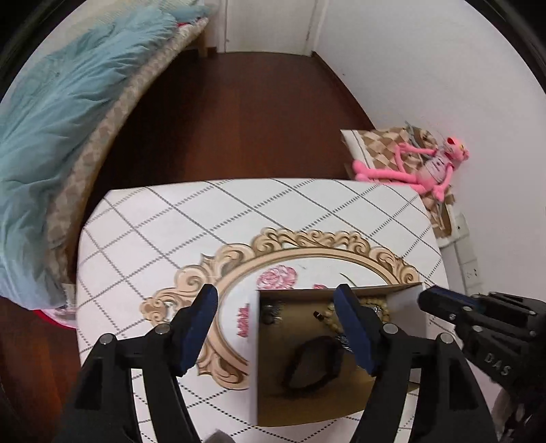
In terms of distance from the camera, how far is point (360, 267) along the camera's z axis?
249mm

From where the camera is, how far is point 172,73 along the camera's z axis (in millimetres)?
1176

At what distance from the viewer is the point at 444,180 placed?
500mm

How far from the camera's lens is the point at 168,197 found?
25.5 cm

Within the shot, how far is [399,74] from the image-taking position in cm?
66.2

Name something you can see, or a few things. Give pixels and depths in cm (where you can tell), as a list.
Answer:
- blue duvet (51,102)
- pink plush toy (419,167): 63.1 cm
- wooden bead bracelet (329,320)
- table (170,222): 24.1 cm
- open cardboard box (254,357): 13.5 cm
- black hair tie (314,365)

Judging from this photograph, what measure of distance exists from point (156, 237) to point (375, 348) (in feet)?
0.825

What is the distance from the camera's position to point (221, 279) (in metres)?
0.223

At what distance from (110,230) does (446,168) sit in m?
0.877

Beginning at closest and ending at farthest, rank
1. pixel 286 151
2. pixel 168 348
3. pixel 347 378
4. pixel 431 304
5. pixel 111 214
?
pixel 168 348 → pixel 431 304 → pixel 347 378 → pixel 111 214 → pixel 286 151

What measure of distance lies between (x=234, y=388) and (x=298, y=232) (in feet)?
0.656

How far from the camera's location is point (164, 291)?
0.207 m

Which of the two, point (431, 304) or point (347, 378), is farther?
point (347, 378)

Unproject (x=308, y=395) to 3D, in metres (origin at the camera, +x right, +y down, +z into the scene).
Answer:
(0.038, 0.182, 0.178)

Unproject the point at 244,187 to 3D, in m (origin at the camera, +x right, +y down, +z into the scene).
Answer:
(-0.041, -0.059, 0.274)

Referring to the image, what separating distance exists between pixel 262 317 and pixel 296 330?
0.129 ft

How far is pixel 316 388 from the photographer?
0.564 feet

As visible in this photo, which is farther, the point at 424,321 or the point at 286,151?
the point at 286,151
